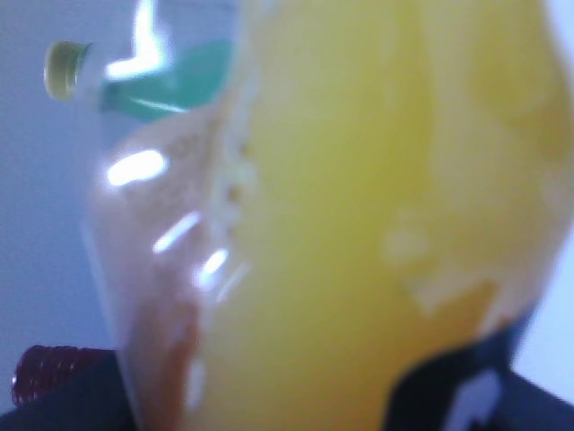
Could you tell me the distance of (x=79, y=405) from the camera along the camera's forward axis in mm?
66

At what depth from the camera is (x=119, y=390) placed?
71mm

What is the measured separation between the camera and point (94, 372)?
7.7 cm

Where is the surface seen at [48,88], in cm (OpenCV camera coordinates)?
(-11.7, -5.6, 21.6)

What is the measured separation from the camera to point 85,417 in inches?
2.47

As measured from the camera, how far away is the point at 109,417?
0.06 m

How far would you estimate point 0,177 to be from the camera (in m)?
0.24

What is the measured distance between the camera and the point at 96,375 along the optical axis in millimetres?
76

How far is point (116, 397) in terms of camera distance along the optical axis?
0.07 metres

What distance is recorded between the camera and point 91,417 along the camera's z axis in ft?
0.21
